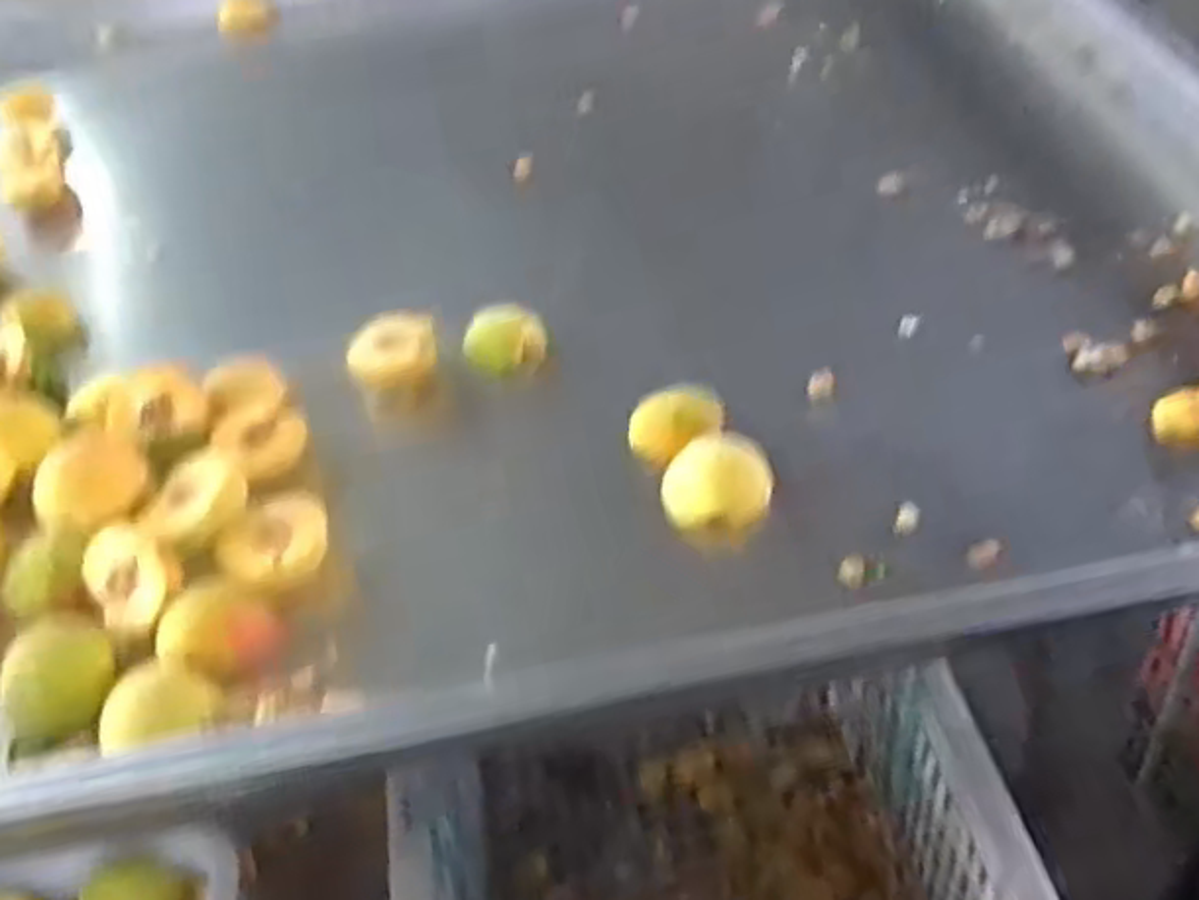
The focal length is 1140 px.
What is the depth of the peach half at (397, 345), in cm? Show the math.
Opposite edges: (345, 351), (438, 351)
Actual size ~ 6.2 cm
Size in pixels = 438 - 345 = 93 px
Depth = focal length * actual size / size in pixels = 1140 * 6.2 / 93 = 76.0 cm
